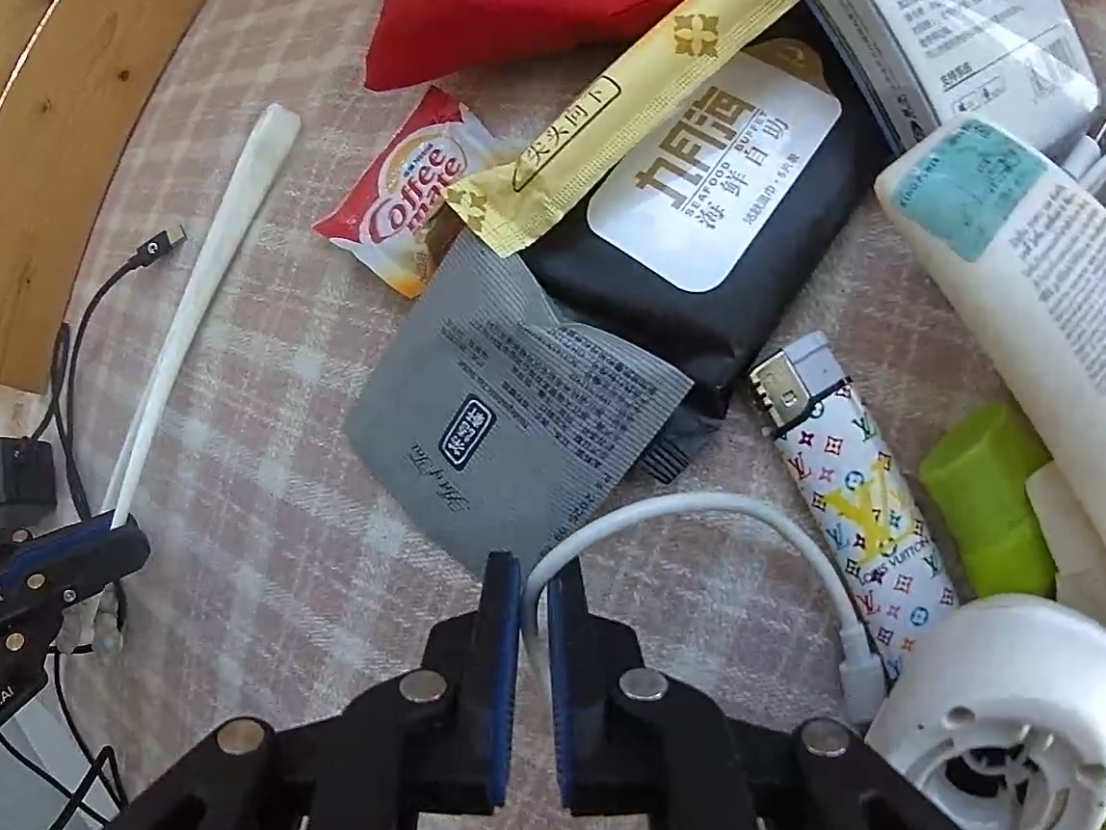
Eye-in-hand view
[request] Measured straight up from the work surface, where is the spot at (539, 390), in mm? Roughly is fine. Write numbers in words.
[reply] Seventeen millimetres
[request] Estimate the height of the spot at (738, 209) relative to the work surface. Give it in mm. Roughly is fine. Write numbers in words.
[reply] Seventeen millimetres
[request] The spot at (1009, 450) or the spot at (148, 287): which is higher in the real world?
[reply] The spot at (1009, 450)
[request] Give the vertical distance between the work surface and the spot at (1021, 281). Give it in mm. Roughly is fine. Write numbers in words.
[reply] Fifty-five millimetres
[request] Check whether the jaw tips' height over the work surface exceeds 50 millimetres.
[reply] Nope
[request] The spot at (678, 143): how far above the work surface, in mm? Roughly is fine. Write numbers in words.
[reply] Eighteen millimetres
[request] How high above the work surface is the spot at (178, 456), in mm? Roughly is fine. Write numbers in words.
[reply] Zero millimetres
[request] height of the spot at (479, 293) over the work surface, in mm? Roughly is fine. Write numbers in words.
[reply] Twenty millimetres
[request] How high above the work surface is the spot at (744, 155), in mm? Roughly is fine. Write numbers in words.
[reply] Seventeen millimetres
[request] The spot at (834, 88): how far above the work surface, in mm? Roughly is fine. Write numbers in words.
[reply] Seventeen millimetres
